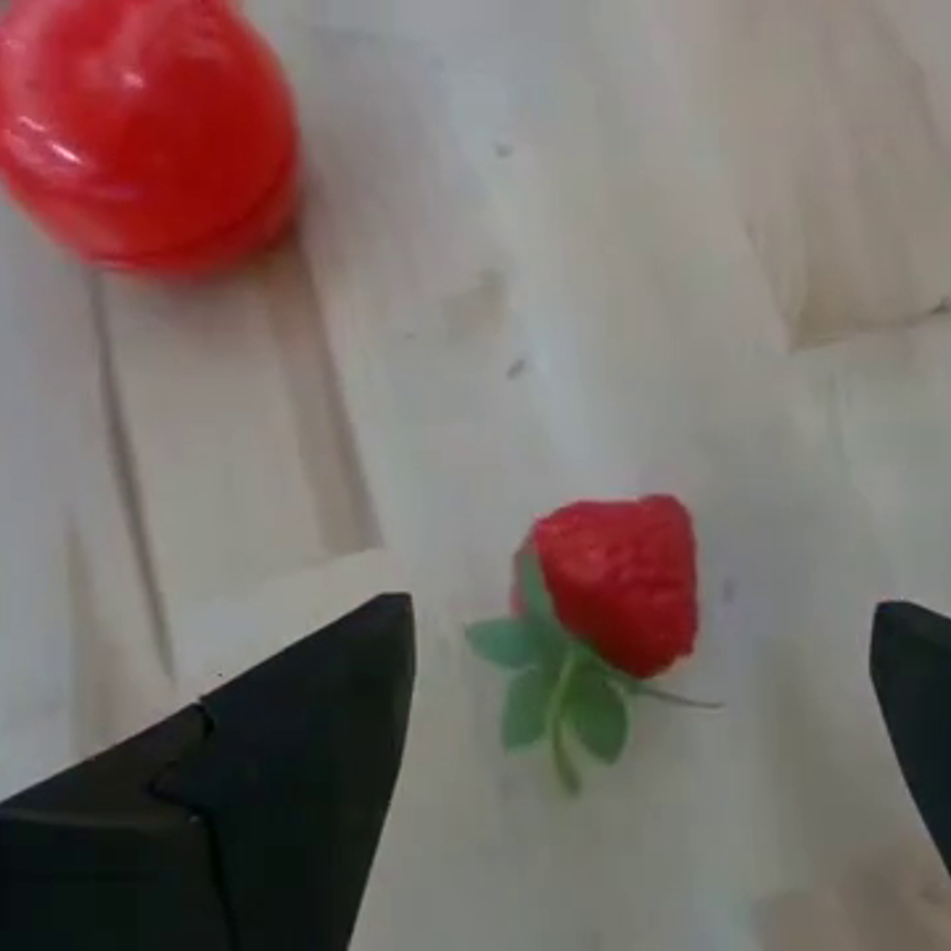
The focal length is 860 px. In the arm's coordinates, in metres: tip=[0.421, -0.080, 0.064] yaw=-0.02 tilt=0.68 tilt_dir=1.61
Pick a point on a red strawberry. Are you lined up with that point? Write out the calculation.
Red strawberry: pixel (614, 587)
Where the gripper would land if lowered vertically: (642, 657)
Error right in the image ≈ -0.004 m
Error up in the image ≈ 0.010 m
Image right, in the arm's axes = (cos(yaw), sin(yaw)) = (cos(-0.02), sin(-0.02)) = (1.000, -0.020)
Image up, in the arm's axes = (-sin(yaw), cos(yaw)) = (0.020, 1.000)
Move = error right × image right + error up × image up = -0.004 × (1.000, -0.020) + 0.010 × (0.020, 1.000) = (-0.004, 0.010) m
Target = tip + move = (0.421, -0.080) + (-0.004, 0.010) = (0.417, -0.070) m
Distance to move = √((-0.004)² + 0.010²) = 0.011 m
Lined up (within 0.02 m)? 0.011 < 0.02, so yes
